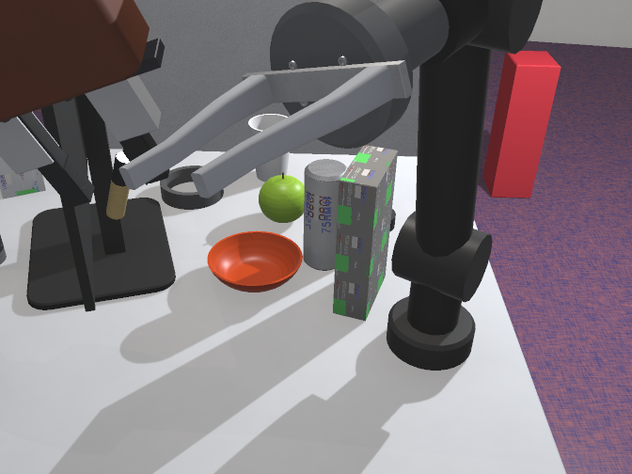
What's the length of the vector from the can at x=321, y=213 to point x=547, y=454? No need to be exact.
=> Approximately 14in.
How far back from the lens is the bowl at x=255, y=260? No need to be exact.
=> Approximately 33in.
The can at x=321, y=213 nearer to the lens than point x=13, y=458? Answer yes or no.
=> No.
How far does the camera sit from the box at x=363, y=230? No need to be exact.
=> Approximately 27in.
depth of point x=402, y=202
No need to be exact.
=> Approximately 38in.
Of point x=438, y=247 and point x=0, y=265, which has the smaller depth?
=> Point x=438, y=247.
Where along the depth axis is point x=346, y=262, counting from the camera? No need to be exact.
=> Approximately 28in.
